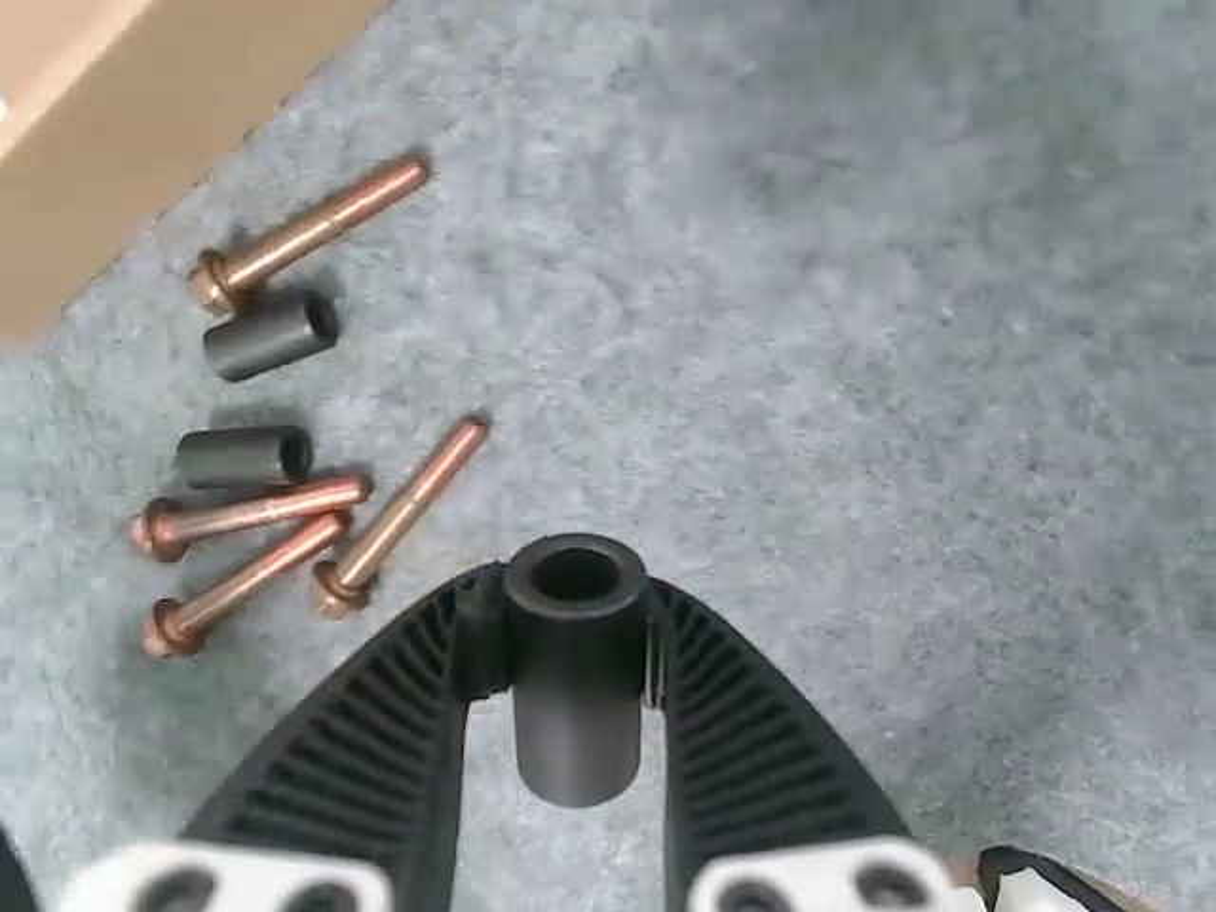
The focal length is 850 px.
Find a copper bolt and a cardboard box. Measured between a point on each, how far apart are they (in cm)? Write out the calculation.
Copper bolt: pixel (221, 280), depth: about 24.6 cm
Cardboard box: pixel (128, 94), depth: about 19.9 cm
Gap in the image plane: about 3.4 cm
Depth gap = 24.6 - 19.9 = 4.7 cm
Distance = sqrt(gap in the image plane^2 + depth gap^2) = sqrt(3.4^2 + 4.7^2) = 5.8 cm
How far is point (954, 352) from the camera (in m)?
0.23
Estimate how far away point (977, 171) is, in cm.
22.3
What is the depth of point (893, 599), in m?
0.25
